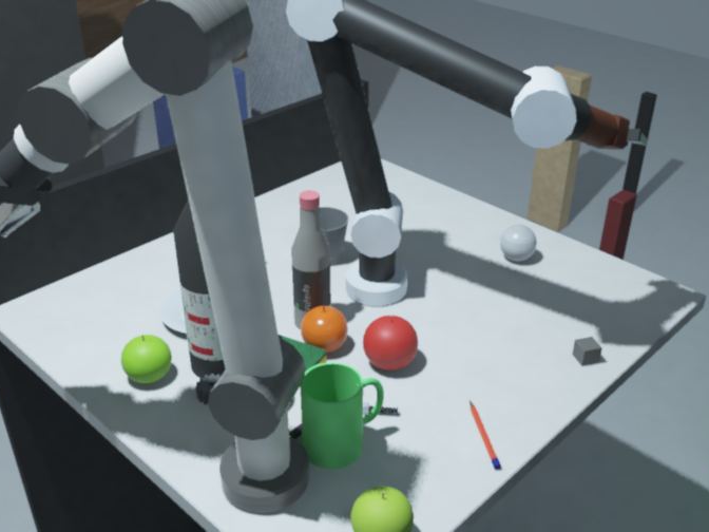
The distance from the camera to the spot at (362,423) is 1.07 m.
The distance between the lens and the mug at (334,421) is 1.02 m.
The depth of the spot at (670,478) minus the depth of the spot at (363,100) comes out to 0.96 m.
